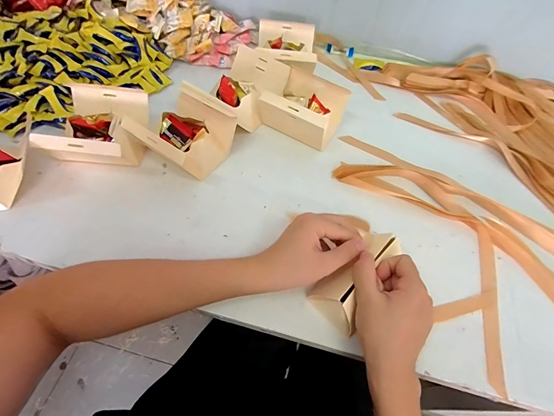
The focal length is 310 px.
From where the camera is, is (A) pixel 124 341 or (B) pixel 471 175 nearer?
(B) pixel 471 175

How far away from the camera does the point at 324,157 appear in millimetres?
562

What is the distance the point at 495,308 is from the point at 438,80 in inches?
20.00

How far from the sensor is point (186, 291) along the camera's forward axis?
1.176 ft

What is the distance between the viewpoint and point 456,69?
68.5 centimetres

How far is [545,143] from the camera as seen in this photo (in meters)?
0.62

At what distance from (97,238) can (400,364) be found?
1.405 feet

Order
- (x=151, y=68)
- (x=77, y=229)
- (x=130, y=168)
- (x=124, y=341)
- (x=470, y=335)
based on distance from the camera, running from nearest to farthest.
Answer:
1. (x=470, y=335)
2. (x=77, y=229)
3. (x=130, y=168)
4. (x=151, y=68)
5. (x=124, y=341)

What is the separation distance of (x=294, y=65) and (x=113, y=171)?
1.254ft

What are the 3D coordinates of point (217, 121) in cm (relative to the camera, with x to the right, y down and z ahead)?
(-10.2, -14.7, 53.1)

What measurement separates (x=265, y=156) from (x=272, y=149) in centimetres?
2.3

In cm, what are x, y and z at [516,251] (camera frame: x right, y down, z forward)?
(37.1, 6.7, 48.1)

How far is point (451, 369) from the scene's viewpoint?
1.272ft

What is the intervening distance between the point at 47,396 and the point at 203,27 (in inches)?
43.43

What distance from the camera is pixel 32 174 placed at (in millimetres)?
487

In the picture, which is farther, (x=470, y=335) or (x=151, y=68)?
(x=151, y=68)

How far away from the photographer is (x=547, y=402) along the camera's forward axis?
0.38m

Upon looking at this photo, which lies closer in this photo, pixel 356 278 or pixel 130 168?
pixel 356 278

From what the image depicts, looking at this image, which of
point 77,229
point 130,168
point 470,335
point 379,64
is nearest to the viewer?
point 470,335

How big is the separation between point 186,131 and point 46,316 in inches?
12.81

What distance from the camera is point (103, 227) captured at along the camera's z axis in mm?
464

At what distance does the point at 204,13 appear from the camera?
2.318 feet

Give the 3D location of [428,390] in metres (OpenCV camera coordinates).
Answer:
(0.304, 0.366, 0.623)
